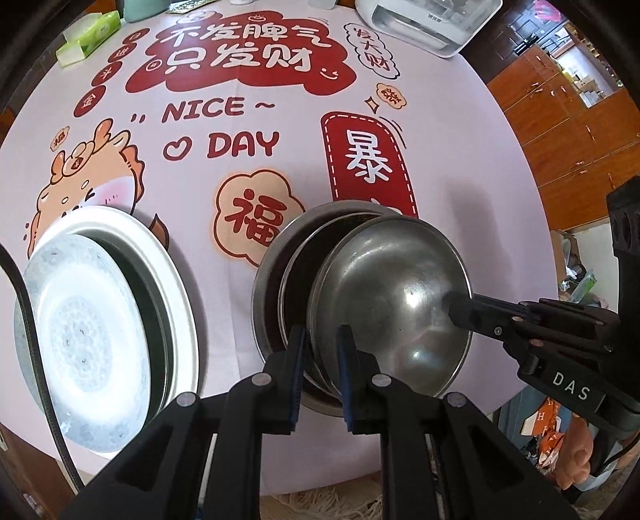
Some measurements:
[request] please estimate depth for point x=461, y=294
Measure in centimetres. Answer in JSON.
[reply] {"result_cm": 14.3}
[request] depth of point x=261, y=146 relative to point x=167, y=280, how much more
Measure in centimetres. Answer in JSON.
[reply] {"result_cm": 5.5}
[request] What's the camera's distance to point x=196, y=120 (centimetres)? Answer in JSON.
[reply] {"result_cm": 19.8}
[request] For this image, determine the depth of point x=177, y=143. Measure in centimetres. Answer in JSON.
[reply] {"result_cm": 18.9}
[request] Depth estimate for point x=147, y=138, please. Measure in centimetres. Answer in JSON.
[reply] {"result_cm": 18.0}
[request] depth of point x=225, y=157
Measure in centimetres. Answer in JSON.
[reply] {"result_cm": 20.1}
